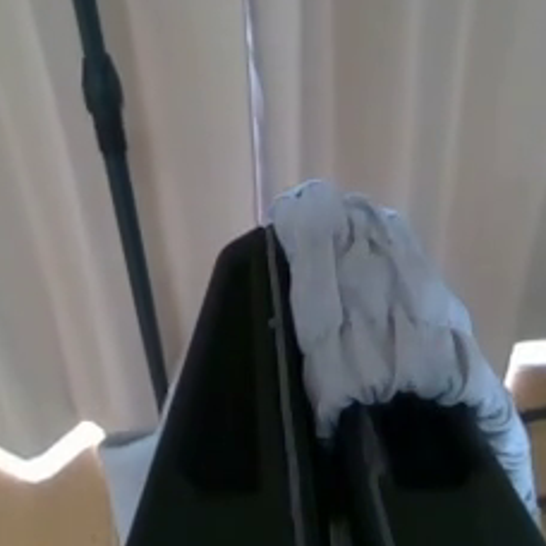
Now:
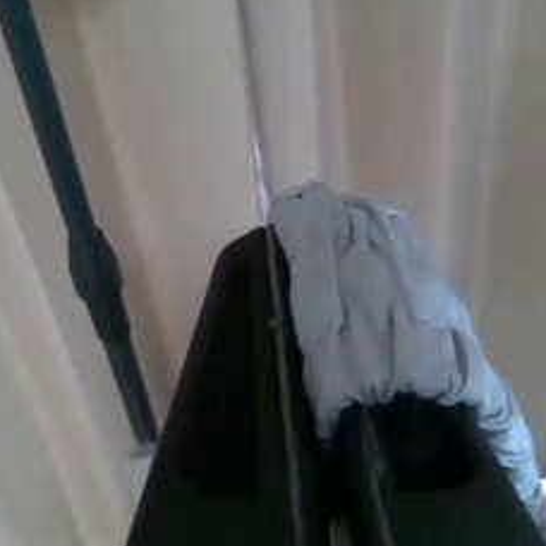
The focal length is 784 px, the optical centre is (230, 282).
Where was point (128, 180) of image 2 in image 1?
[139, 51]
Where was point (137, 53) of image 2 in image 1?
out of view
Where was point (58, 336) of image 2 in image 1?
[69, 184]
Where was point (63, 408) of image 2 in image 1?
[68, 259]
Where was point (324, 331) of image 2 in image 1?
on the gripper
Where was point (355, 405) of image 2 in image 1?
on the gripper
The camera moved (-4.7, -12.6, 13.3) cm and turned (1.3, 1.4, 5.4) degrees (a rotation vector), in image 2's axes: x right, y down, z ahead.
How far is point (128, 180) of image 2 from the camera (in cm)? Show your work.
Match in image 1: (139, 51)
Lens distortion: small
With the camera's turn undone = (139, 51) rotated by (-1.3, -1.4, -5.4) degrees = (100, 80)
Shift in y = 80 - 180 = -100 px
Pixels from centre = 80 - 282 = -202 px
Depth = (focal length * move down - pixels from centre * move ahead) / shift = (784 * (-12.6) - (-202) * 13.3) / (-100) = (-9878.4 - (-2686.6)) / (-100) = -7191.8 / (-100) = 71.9 cm
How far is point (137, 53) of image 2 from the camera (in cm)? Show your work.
Match in image 1: out of view, so can't triangulate
Depth: about 61.8 cm
